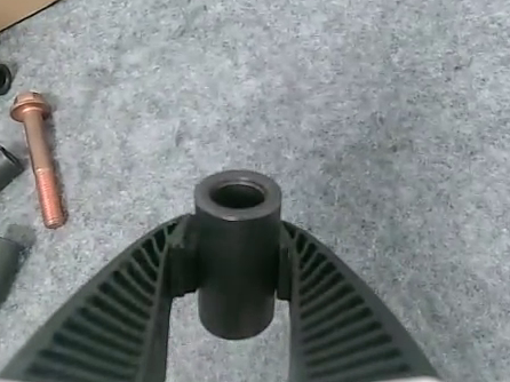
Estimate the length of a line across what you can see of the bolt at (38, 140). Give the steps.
True size ≈ 7.4 cm
Edge pixels: (24, 92), (64, 221)
Size in pixels = √((64 − 24)² + (221 − 92)²) = 135 px
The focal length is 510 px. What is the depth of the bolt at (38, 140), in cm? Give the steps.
Depth = focal length × true size / size in pixels = 510 × 7.4 / 135 = 28.0 cm
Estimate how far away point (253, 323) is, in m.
0.127
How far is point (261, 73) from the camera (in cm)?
27.9
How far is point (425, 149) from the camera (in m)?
0.249
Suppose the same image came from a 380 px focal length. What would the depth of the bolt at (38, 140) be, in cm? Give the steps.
Depth = focal length × true size / size in pixels = 380 × 7.4 / 135 = 20.8 cm
